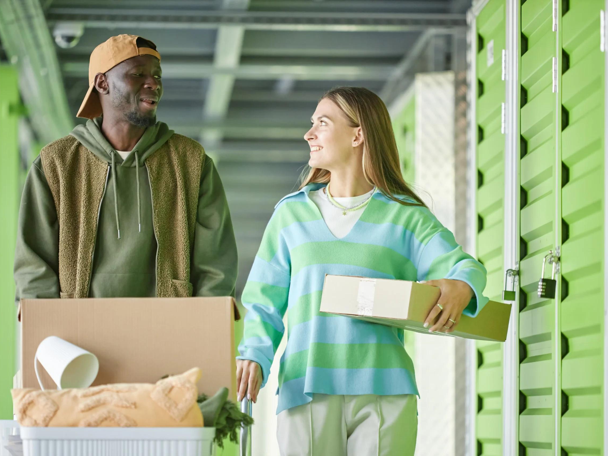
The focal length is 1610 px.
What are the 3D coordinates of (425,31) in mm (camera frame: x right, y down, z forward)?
(748, -1206, 9874)

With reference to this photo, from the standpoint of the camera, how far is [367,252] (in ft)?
13.4

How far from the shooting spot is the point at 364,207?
4.24 metres

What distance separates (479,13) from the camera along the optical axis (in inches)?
284

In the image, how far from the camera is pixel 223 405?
11.0 ft

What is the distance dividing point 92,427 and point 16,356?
8.58 meters

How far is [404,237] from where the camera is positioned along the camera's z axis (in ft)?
13.6

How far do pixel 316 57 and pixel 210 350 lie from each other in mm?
8333

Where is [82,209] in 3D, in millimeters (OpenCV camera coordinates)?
(-603, -51, 4365)

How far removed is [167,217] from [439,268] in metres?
0.85

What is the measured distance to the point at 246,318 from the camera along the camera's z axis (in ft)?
13.8

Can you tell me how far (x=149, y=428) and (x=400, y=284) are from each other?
72 cm

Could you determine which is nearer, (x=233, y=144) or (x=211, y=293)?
(x=211, y=293)

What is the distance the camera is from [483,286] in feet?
12.8

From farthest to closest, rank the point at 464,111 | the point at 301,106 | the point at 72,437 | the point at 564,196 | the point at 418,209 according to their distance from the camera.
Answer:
the point at 301,106 → the point at 464,111 → the point at 564,196 → the point at 418,209 → the point at 72,437

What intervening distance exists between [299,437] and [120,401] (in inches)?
34.7

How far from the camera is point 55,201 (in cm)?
443

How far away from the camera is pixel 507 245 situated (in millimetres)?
6193

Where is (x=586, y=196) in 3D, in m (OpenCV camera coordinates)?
(0.83, -0.09, 4.71)

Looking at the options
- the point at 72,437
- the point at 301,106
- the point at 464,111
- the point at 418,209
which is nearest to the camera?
the point at 72,437

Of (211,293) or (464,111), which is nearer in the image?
(211,293)

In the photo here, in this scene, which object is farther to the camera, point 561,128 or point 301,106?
point 301,106

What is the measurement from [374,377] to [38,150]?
32.6 ft
